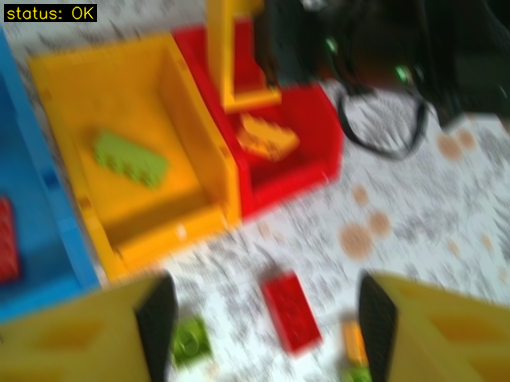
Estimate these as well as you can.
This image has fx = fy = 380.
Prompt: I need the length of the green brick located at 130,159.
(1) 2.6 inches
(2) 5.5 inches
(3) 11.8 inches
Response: 1

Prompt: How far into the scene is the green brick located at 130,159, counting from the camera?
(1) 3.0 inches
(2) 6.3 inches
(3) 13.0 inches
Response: 3

